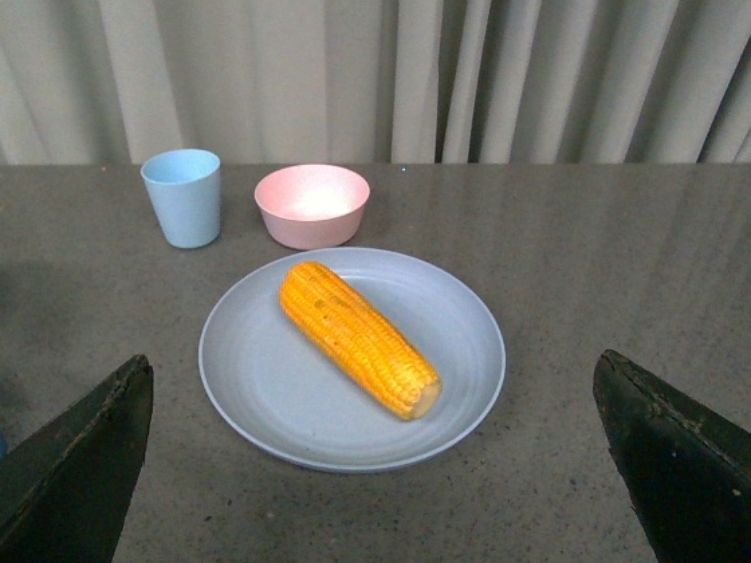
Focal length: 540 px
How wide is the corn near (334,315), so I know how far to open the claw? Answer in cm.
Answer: 4.7 cm.
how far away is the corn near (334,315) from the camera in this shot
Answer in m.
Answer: 0.387 m.
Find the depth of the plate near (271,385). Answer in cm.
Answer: 38.8 cm.
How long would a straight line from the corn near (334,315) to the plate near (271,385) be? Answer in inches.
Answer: 2.7 in.
